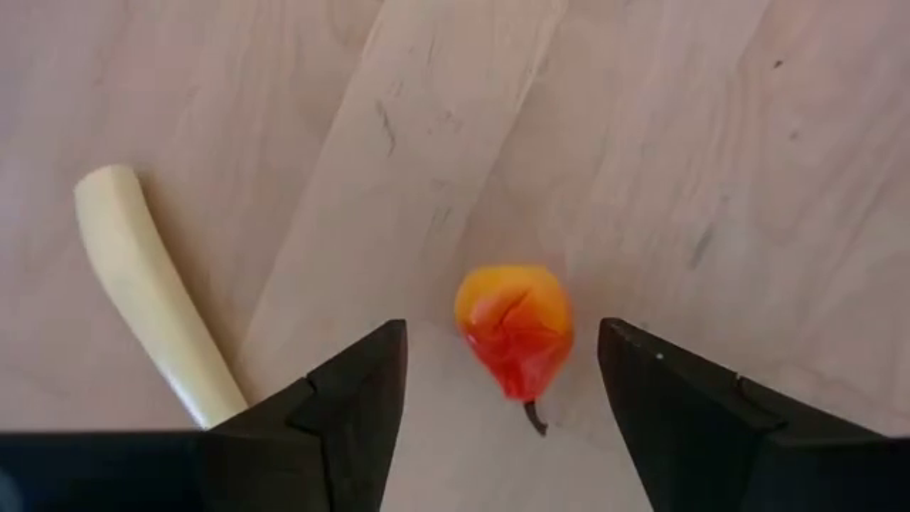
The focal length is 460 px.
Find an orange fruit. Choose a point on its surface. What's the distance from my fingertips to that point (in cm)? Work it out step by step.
Where the fingertips would meet: at (501, 339), depth ≈ 10.9 cm
Orange fruit: at (515, 326), depth ≈ 10.9 cm
Forward = object depth − fingertip depth = 10.9 − 10.9 = 0.0 cm
Right of the fingertips ≈ 0.3 cm
Down from the fingertips ≈ -0.3 cm
Straight-line distance = √(forward² + right² + down²) = √(0.0² + 0.3² + (-0.3)²) = 0.4 cm
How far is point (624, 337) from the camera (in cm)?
9.3
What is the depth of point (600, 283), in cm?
12.9
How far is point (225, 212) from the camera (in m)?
0.140
